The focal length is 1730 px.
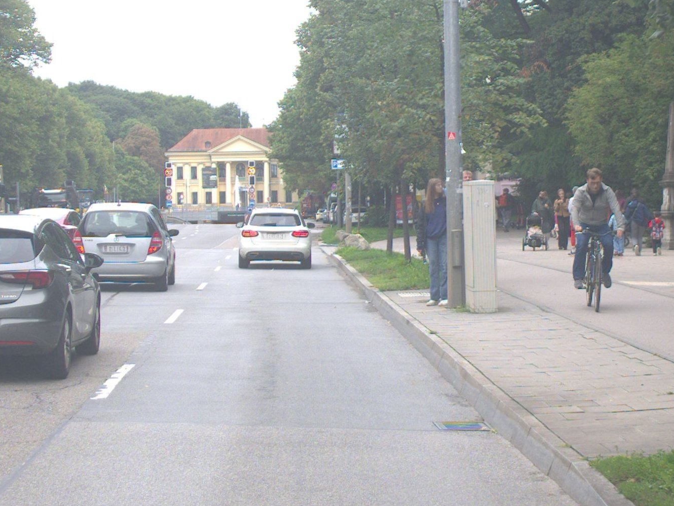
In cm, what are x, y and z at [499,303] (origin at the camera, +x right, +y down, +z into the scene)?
(204, 63, 2173)

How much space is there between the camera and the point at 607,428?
35.5 ft

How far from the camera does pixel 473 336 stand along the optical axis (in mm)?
17833

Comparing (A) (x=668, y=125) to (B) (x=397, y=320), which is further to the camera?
(A) (x=668, y=125)

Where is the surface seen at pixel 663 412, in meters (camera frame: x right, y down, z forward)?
(2.17, 1.06, 11.59)

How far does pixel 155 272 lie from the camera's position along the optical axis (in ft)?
98.0

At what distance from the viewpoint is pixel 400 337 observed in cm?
2016

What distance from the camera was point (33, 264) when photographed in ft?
46.5

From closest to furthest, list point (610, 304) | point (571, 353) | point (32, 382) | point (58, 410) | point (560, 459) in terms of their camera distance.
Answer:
point (560, 459) → point (58, 410) → point (32, 382) → point (571, 353) → point (610, 304)

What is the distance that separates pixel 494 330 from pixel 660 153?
32872mm

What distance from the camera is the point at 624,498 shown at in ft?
28.7

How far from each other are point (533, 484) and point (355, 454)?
152 cm

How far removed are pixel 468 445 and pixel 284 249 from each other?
29.8 meters

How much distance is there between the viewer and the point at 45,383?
14444mm

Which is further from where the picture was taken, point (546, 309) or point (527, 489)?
point (546, 309)

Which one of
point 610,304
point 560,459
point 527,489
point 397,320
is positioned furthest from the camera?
point 397,320

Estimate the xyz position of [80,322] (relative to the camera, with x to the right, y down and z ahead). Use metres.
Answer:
(-2.24, 0.60, 15.06)

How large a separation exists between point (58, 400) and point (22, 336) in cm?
94

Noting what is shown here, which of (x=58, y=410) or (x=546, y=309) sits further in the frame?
(x=546, y=309)

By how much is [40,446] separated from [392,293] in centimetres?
1648

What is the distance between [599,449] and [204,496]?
2.44 m

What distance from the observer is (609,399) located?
40.7 ft

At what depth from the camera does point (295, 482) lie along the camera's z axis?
9.66m
